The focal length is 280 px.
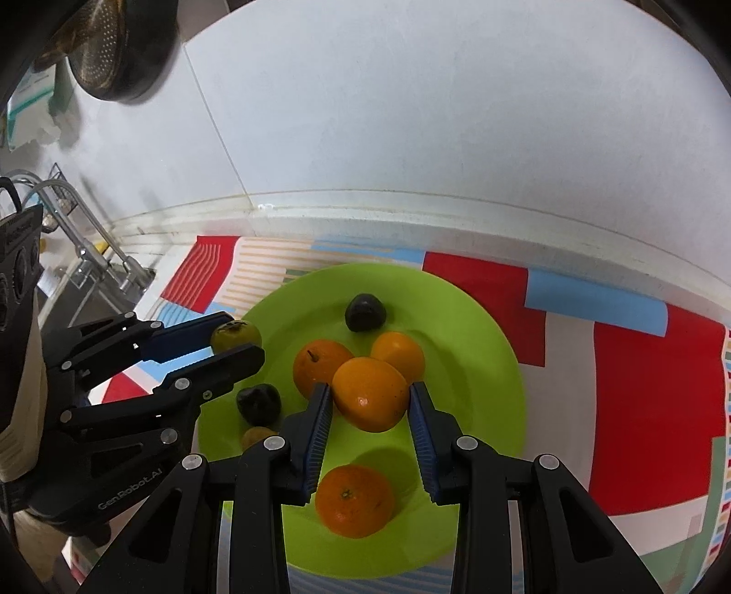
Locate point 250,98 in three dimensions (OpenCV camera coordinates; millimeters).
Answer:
(-96, -173, 160)

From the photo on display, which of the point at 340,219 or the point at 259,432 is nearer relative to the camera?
the point at 259,432

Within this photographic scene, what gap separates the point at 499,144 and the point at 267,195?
8.53 inches

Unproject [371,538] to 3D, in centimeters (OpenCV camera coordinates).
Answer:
(0.1, 12.2, 11.8)

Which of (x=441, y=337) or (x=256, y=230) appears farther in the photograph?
(x=256, y=230)

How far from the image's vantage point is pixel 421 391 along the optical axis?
10.8cm

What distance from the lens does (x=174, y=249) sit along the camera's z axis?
0.351 m

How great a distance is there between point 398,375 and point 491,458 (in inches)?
2.21

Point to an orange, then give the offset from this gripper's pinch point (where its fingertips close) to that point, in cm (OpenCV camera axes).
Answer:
(371,394), offset (0.0, -0.5, -2.2)

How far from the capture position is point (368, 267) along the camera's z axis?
219 mm

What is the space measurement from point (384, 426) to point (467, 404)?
7.3 centimetres

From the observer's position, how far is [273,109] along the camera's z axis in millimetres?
168

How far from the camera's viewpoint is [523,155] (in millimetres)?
145

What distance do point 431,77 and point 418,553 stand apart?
10.60 inches

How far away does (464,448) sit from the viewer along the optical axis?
73 mm

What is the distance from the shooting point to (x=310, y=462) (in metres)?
0.074

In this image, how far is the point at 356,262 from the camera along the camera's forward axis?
9.14 inches

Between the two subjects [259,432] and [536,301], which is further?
[536,301]
